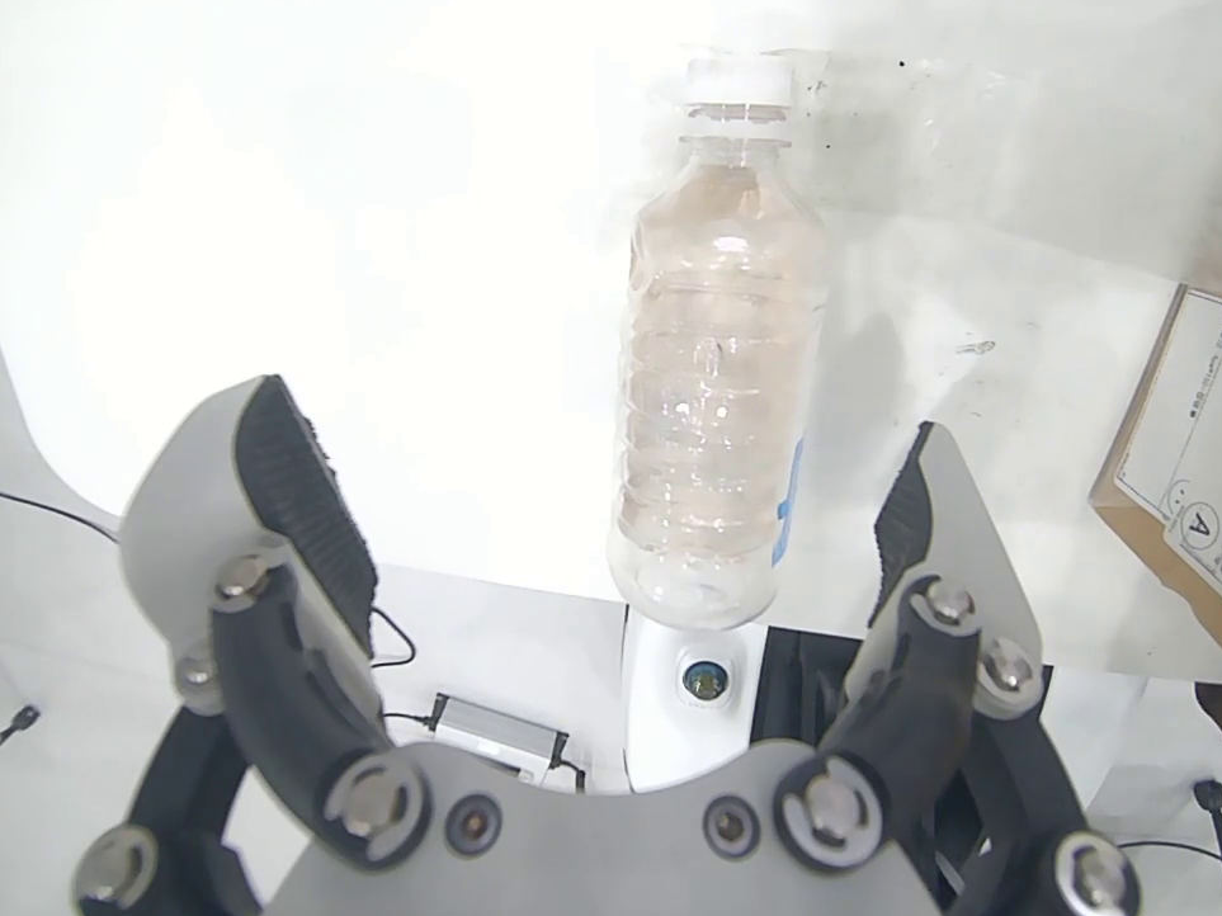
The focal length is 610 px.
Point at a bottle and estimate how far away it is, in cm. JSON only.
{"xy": [727, 254], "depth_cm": 16.9}
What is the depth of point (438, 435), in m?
0.269
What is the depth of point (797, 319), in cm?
17.9
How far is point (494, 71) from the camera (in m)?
0.201
